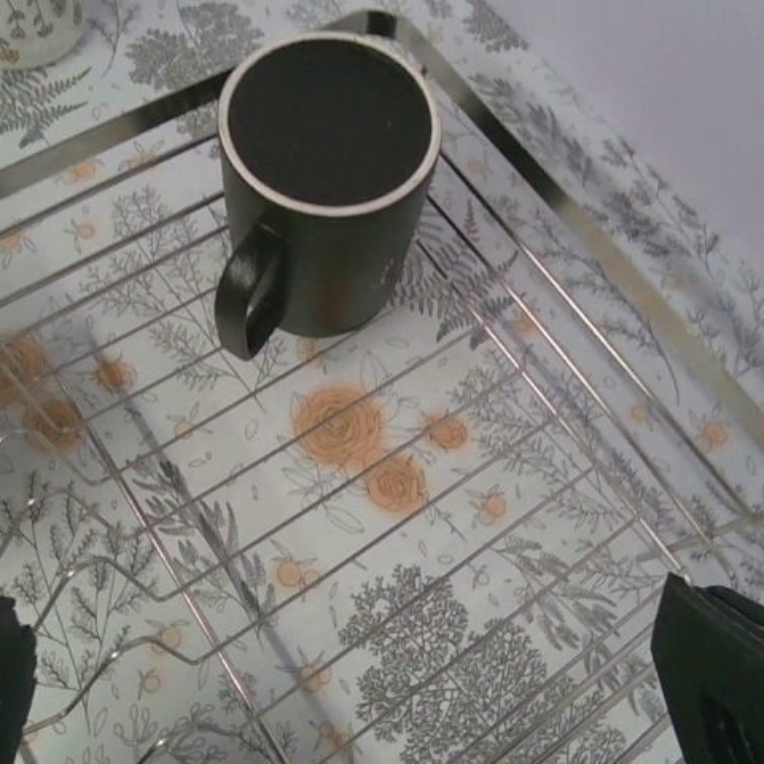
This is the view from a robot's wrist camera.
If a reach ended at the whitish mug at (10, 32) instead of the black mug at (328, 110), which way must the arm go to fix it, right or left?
Right.
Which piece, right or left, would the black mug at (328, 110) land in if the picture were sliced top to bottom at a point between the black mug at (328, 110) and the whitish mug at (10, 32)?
Right.
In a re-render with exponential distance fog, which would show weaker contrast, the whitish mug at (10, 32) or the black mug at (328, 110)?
The whitish mug.
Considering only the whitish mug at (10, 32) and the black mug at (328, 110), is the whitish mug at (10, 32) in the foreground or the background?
The background.
